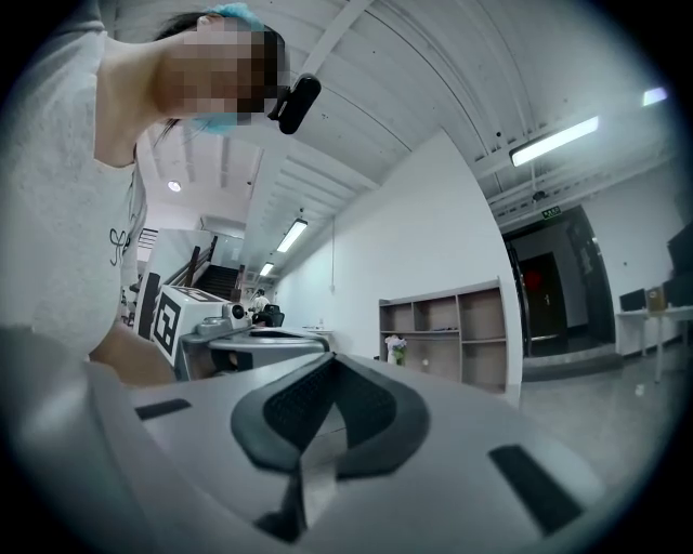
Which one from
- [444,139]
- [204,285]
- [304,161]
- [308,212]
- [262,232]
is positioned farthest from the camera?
[204,285]

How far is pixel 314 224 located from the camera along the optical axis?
2.766m

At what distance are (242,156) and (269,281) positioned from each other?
3102 millimetres

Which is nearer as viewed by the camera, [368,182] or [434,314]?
[434,314]

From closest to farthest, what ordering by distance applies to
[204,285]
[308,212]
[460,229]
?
[460,229] → [308,212] → [204,285]

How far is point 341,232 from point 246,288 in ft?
10.715

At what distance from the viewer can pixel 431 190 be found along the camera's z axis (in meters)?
1.196

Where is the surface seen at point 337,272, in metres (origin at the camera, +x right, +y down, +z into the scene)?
(-0.071, -0.073, 2.175)

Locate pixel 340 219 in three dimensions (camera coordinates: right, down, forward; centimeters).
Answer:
(-3.1, -87.8, 237.5)

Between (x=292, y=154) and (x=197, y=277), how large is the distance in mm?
4084

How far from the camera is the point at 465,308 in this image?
85.8 centimetres

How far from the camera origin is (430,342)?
3.290 ft

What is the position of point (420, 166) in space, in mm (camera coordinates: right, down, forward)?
(748, -1071, 1308)

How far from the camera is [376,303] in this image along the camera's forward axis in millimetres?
1514

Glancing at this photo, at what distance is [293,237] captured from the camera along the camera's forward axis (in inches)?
100.17

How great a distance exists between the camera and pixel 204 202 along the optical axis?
2.783 metres

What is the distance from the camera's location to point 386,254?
1.525 meters

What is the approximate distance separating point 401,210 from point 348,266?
35.33 inches

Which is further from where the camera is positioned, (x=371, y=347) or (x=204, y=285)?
(x=204, y=285)

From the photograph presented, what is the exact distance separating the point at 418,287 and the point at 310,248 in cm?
237.8

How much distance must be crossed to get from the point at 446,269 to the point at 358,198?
154.7 cm

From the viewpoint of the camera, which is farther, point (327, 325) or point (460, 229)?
point (327, 325)

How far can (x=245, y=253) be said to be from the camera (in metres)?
3.228
